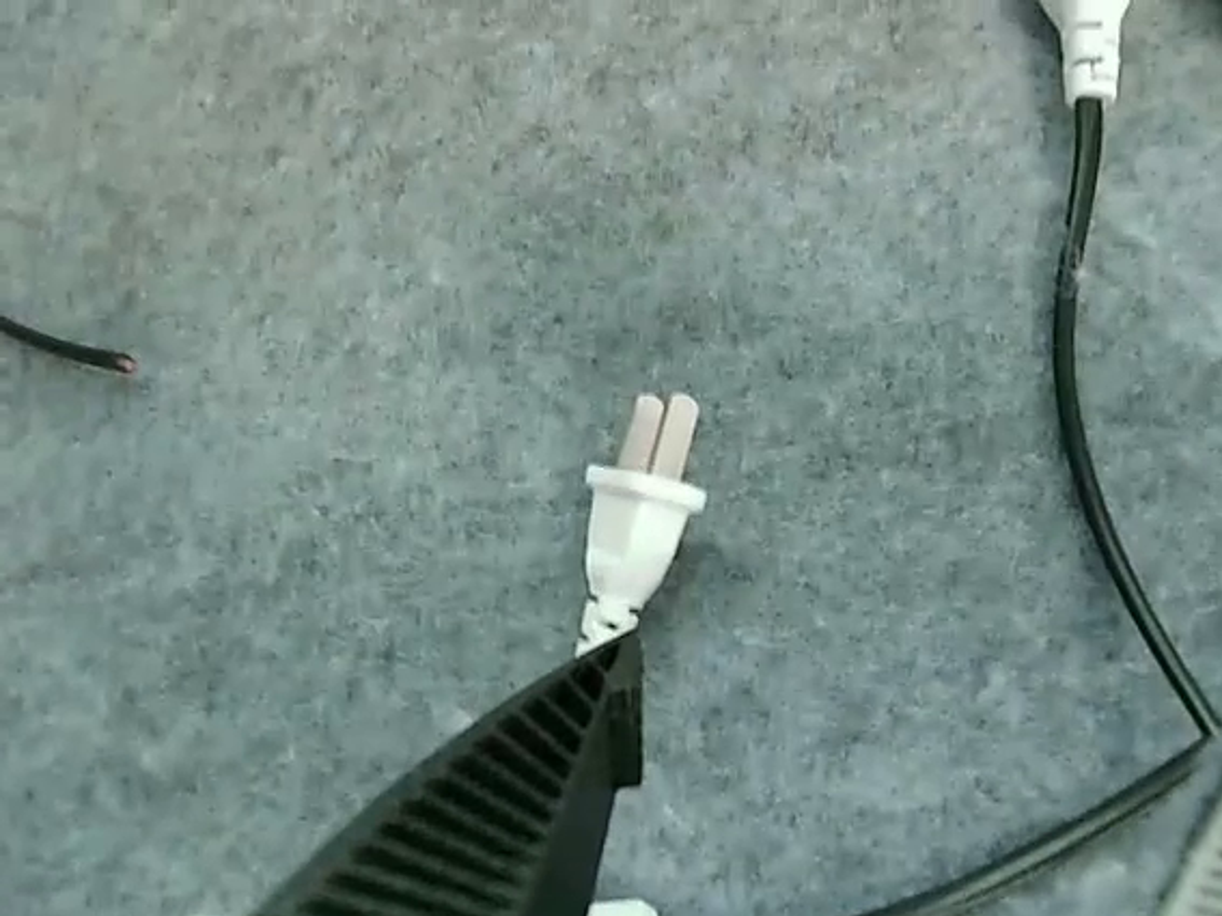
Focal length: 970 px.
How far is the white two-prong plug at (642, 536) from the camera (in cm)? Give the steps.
Real size ≈ 4.0 cm
Edges: (638, 616), (651, 397)
Apparent size = √((651 - 638)² + (616 - 397)²) = 219 px
Depth = focal length × real size / apparent size = 970 × 4.0 / 219 = 17.7 cm
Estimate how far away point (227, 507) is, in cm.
19.5
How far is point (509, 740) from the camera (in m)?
0.105
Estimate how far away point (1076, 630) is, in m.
0.171
